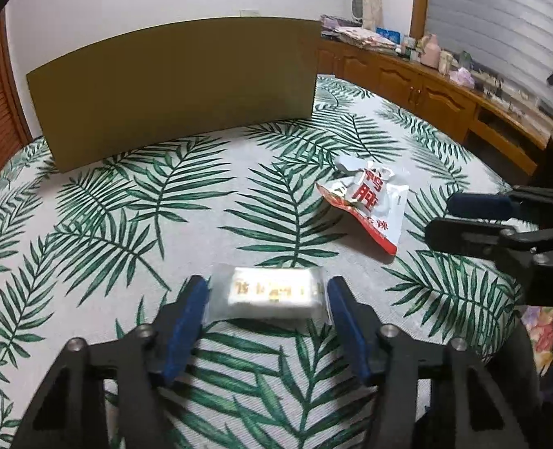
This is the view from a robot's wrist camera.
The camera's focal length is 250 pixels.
Do you think pixel (x=253, y=192) or pixel (x=255, y=242) is closer to the camera?
pixel (x=255, y=242)
Distance between pixel (x=266, y=56) and pixel (x=294, y=382) please
26.4 centimetres
How much distance separates the camera from pixel (x=83, y=125)?
17.7 centimetres
What's the camera depth reading for pixel (x=254, y=48)?
19.9 centimetres
